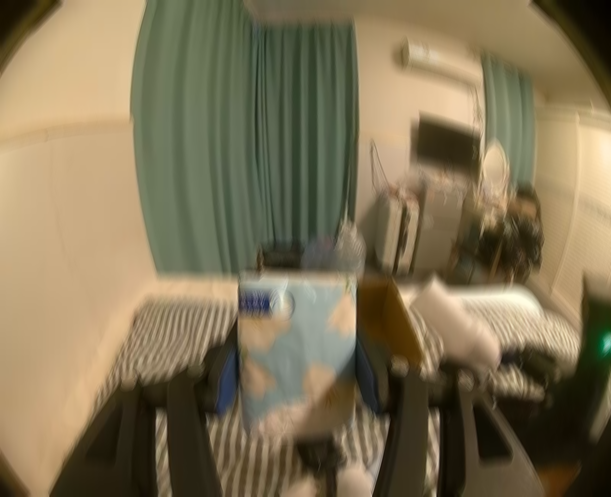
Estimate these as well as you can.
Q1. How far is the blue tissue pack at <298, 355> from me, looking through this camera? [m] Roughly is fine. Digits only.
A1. 0.09

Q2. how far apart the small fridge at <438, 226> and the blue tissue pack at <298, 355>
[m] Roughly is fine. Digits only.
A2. 2.08

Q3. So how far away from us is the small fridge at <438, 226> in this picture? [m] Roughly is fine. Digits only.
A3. 1.74

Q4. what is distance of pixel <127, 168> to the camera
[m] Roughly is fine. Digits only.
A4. 0.54

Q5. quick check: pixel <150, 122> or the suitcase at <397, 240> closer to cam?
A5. pixel <150, 122>

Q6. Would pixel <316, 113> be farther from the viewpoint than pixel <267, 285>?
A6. yep

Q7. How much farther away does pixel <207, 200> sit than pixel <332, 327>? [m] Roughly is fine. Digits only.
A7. 1.13

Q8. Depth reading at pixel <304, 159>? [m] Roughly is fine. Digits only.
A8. 2.08

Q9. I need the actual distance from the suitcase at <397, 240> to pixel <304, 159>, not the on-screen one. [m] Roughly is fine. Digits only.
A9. 1.13

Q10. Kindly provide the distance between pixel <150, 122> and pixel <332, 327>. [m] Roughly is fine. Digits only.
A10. 0.98

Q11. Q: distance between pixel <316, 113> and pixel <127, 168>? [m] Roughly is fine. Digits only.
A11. 1.85

